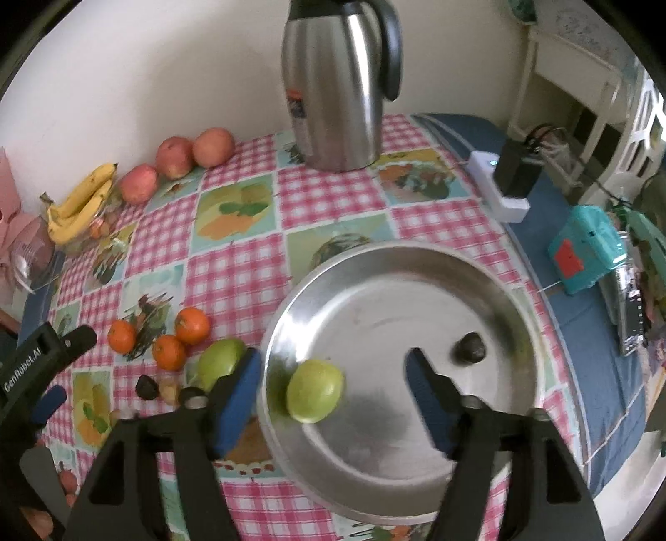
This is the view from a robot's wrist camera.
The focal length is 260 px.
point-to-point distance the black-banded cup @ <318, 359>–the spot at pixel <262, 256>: Black-banded cup not visible
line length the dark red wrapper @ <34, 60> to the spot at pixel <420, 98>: Not in view
the green fruit @ <315, 392> depth value: 0.17 metres
pixel of the whole steel plate: <437, 291>
small dark fruit (x, y): <468, 345>
